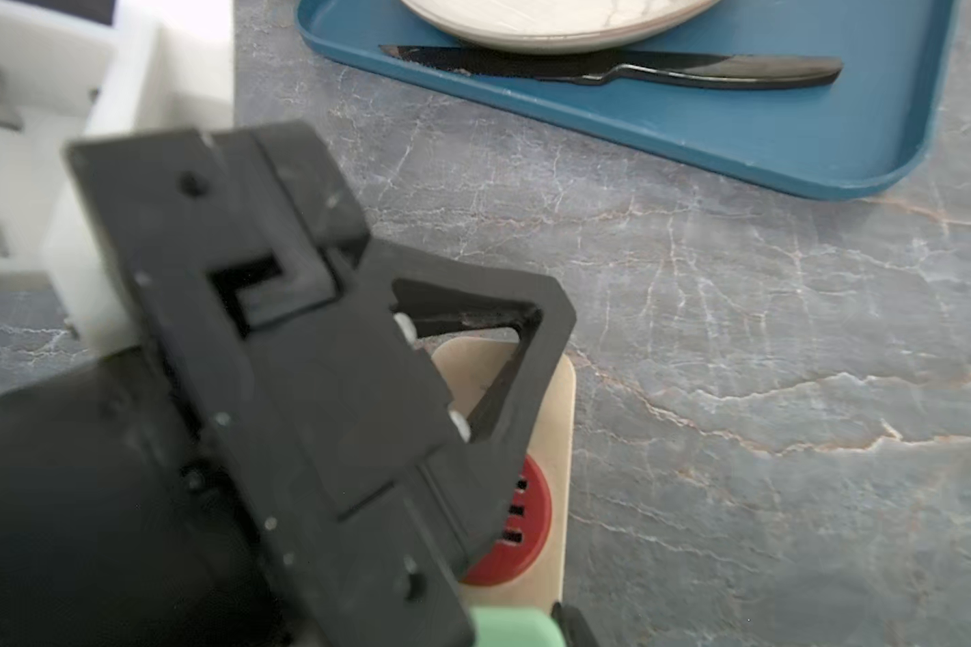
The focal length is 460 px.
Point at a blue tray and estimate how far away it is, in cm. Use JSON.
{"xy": [834, 141], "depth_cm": 19.1}
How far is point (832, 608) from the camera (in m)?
0.131
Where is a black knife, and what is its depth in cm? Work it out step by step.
Position in the image: (661, 67)
Endpoints: (405, 61), (838, 74)
Size in pixels = sqrt((838 - 405)^2 + (74 - 61)^2) = 433 px
Real size ≈ 20.0 cm
Depth = focal length * real size / size in pixels = 460 * 20.0 / 433 = 21.2 cm
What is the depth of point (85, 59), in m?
0.083
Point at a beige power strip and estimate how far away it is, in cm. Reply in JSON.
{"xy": [538, 582], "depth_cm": 11.7}
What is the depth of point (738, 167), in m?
0.183
